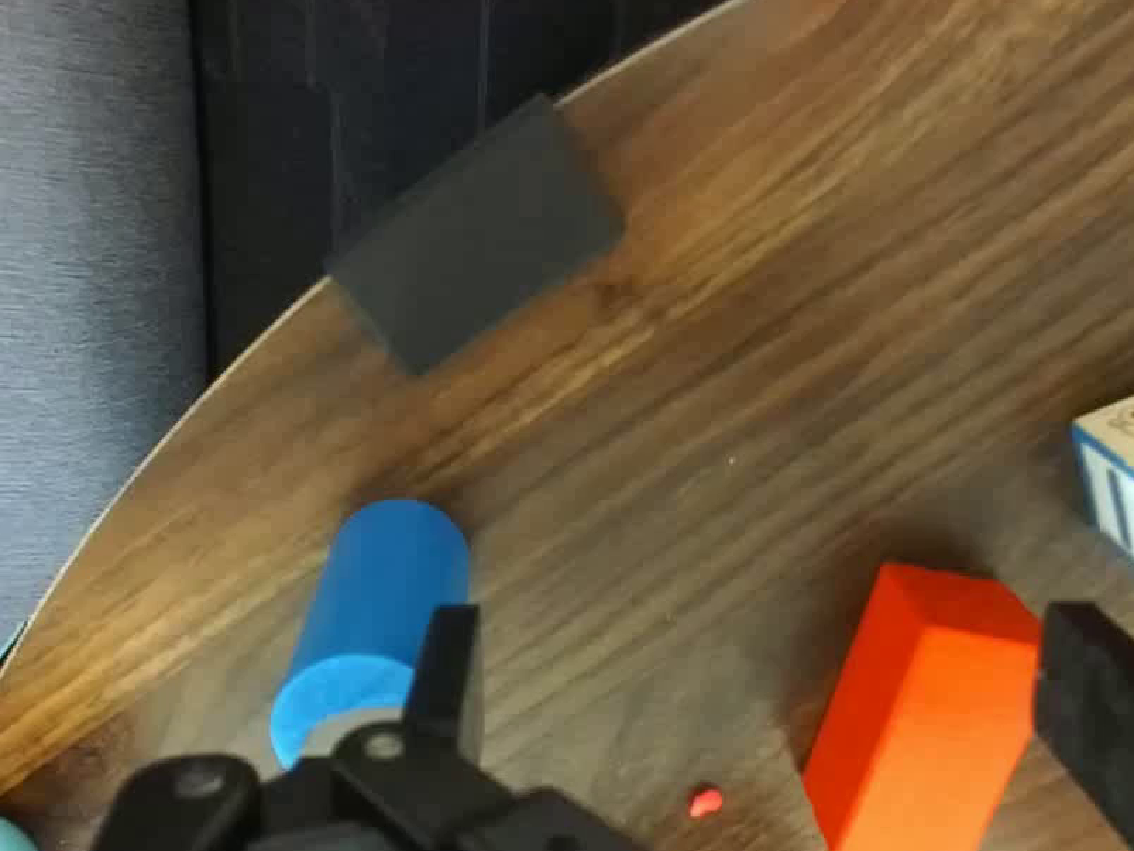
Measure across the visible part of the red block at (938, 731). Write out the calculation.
Actual span ≈ 4.0 cm
Edges: (832, 689), (1018, 763)
Span in pixels = √((1018 − 832)² + (763 − 689)²) = 200 px
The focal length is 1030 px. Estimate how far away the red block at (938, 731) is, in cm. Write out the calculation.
Depth = focal length × actual span / span in pixels = 1030 × 4.0 / 200 = 20.6 cm
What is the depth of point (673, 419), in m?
0.207
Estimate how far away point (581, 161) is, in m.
0.179
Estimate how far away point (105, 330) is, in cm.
56.3
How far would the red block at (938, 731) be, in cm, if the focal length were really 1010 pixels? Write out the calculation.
Depth = focal length × actual span / span in pixels = 1010 × 4.0 / 200 = 20.2 cm
